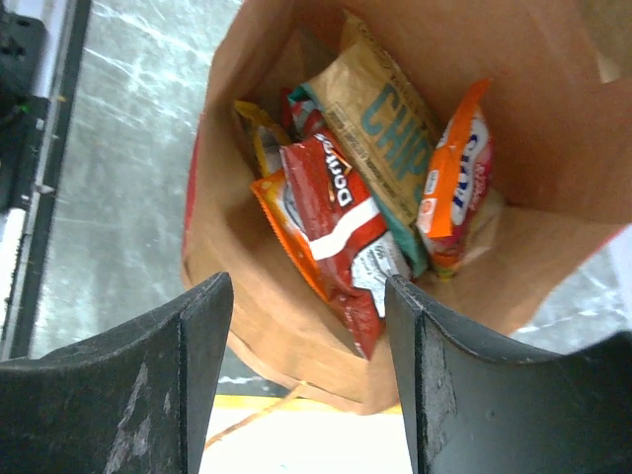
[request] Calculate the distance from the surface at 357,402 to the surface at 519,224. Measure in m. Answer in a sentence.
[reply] The 3D distance between the surface at 357,402 and the surface at 519,224 comes to 0.226 m.
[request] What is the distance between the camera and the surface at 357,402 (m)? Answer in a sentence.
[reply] Seen from the camera, the surface at 357,402 lies at a depth of 0.247 m.
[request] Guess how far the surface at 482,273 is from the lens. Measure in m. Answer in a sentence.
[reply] The surface at 482,273 appears at a camera distance of 0.353 m.
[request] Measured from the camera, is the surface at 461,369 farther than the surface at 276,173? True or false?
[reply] False
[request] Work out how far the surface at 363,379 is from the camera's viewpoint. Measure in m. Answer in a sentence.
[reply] In camera coordinates, the surface at 363,379 has a depth of 0.265 m.
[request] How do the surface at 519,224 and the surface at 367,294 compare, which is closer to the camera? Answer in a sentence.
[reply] From the camera's viewpoint, the closer of the surface at 519,224 and the surface at 367,294 is the surface at 367,294.
